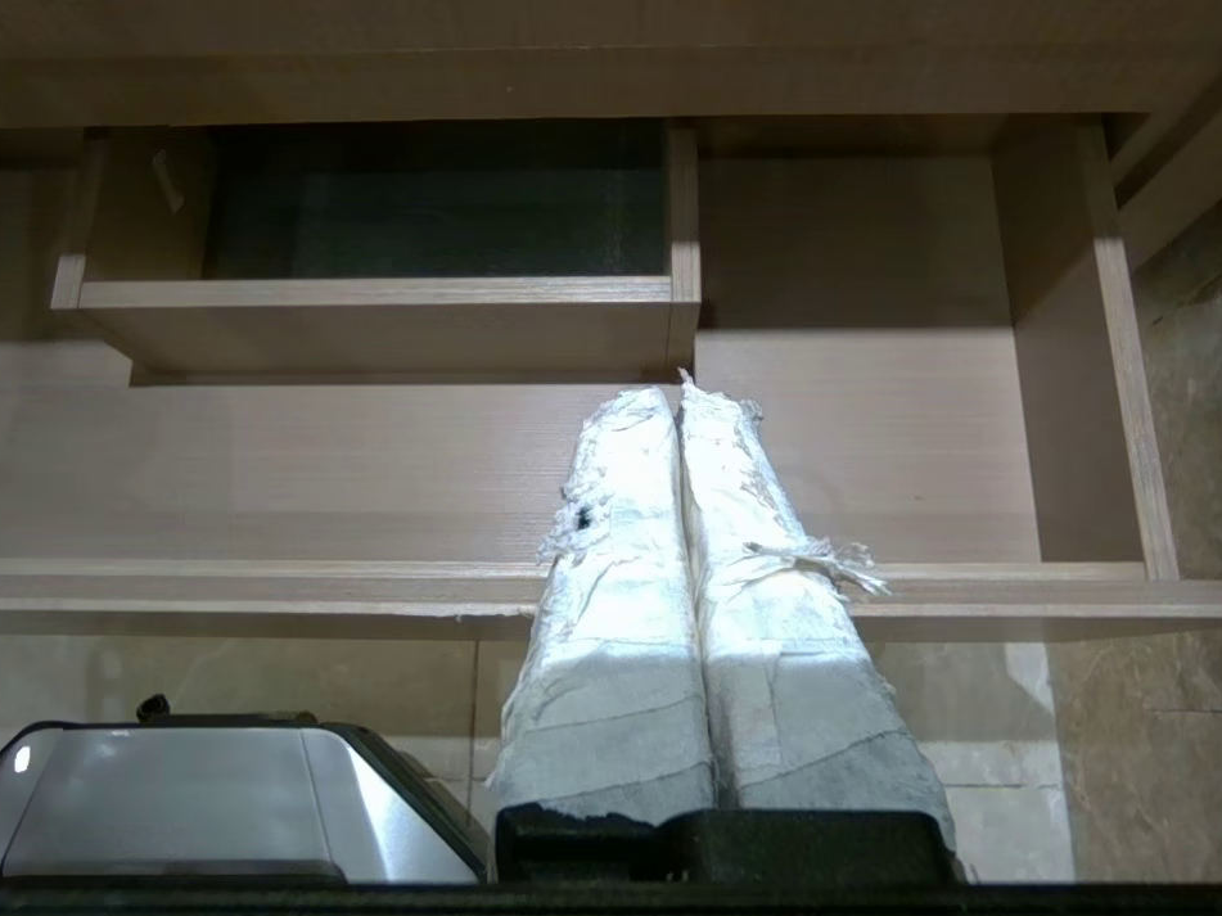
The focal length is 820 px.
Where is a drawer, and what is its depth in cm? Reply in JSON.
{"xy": [423, 252], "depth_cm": 69.6}
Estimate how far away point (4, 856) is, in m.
0.555
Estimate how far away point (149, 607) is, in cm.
39.2
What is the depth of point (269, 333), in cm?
56.2
